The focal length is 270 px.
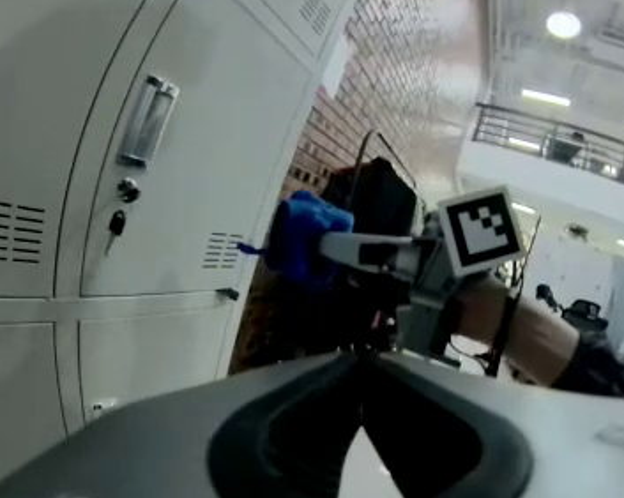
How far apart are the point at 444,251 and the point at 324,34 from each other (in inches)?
17.79

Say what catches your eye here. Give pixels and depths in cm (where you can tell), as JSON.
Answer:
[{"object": "locker doors", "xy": [18, 135]}, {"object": "cloth", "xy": [308, 228], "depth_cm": 24.8}]

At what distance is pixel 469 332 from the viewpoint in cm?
21.1

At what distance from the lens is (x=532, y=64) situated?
9.048ft

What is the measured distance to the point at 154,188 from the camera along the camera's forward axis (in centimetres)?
30.8

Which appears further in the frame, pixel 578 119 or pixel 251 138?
pixel 578 119

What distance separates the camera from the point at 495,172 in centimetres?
308.3

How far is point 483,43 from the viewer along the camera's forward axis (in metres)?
2.684

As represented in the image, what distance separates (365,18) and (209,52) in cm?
115.3

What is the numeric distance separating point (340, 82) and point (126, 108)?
1060mm

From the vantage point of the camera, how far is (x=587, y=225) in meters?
2.536

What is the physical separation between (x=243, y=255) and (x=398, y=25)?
1.591m

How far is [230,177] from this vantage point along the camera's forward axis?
0.392 metres

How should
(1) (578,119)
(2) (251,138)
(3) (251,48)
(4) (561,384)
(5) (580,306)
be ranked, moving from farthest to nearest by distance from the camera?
(1) (578,119) > (5) (580,306) > (2) (251,138) > (3) (251,48) > (4) (561,384)

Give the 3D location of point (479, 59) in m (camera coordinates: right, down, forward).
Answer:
(2.302, -2.708, 2.784)

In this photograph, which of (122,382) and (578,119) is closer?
(122,382)

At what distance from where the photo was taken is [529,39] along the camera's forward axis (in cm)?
249.8

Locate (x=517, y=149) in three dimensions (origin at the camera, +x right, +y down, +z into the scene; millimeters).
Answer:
(2886, -1419, 2969)
